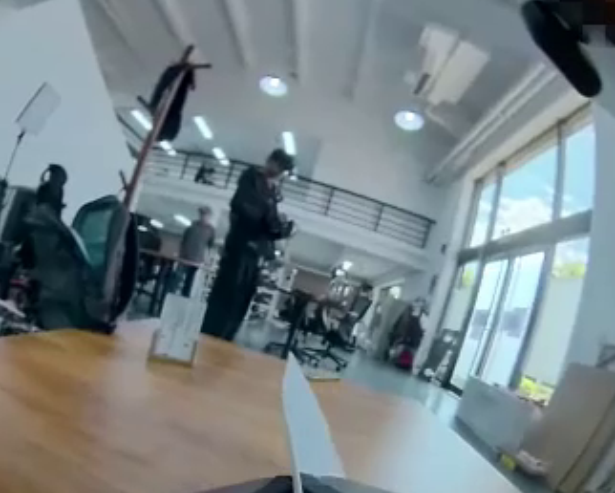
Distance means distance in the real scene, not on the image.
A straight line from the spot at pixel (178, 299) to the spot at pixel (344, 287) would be 1478 millimetres long.
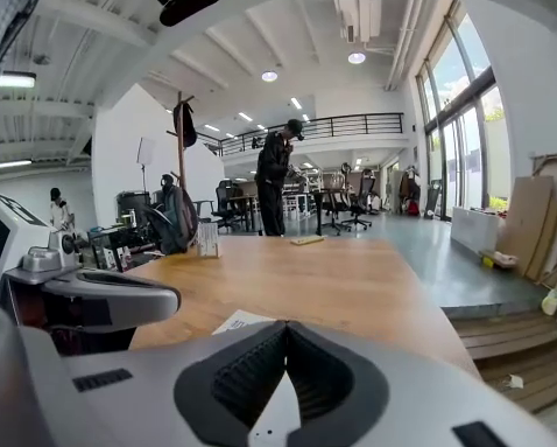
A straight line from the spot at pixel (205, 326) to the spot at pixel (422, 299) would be 450 millimetres long.
